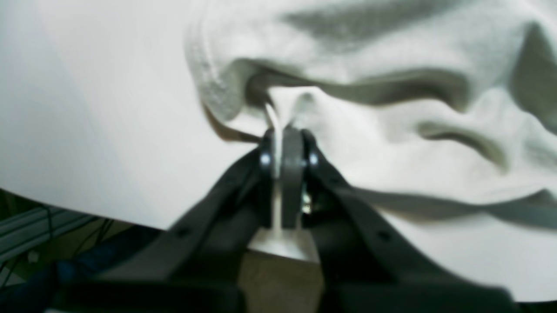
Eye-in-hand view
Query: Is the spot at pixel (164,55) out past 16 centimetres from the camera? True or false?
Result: False.
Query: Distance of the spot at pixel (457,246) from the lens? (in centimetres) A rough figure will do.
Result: 11
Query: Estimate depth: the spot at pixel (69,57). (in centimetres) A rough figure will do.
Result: 14
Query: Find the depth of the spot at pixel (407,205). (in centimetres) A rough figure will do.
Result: 11
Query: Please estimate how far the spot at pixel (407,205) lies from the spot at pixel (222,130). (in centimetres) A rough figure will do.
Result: 10
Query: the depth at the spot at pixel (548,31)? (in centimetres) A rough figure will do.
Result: 8
